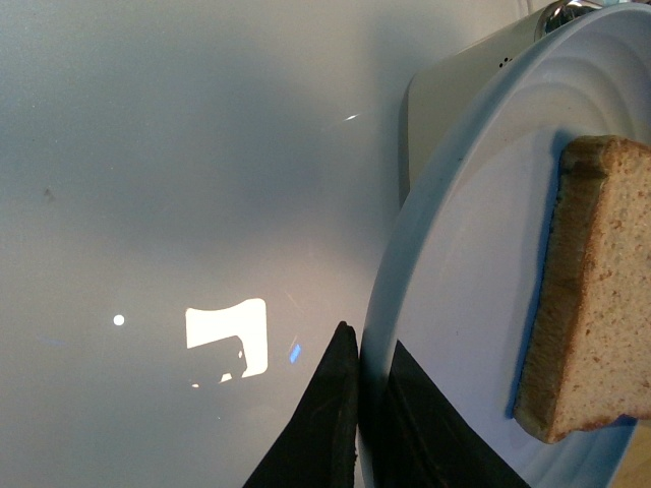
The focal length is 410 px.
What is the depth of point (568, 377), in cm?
15.0
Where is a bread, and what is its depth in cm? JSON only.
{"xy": [586, 371], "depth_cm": 15.4}
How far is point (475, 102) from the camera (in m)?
0.090
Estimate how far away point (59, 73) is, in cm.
30.5
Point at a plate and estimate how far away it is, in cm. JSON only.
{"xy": [455, 292], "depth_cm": 12.6}
